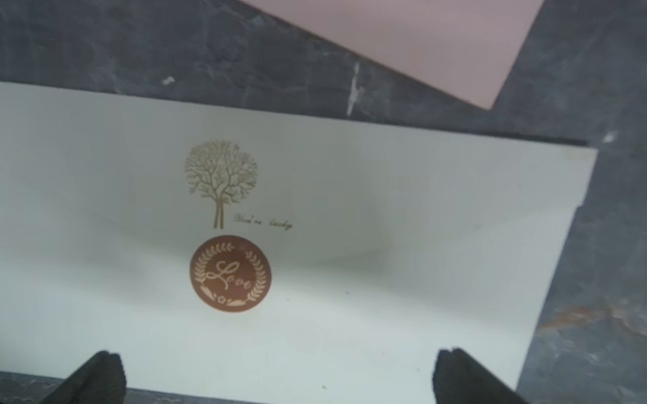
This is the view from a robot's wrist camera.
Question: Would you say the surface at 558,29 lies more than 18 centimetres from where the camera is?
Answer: no

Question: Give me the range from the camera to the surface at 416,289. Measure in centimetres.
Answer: 13.4 centimetres

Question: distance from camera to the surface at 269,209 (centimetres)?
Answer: 11.9 centimetres

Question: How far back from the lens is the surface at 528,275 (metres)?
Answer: 0.135 metres

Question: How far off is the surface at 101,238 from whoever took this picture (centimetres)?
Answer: 11.8 centimetres

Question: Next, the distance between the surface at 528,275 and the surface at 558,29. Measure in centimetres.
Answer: 7.8 centimetres

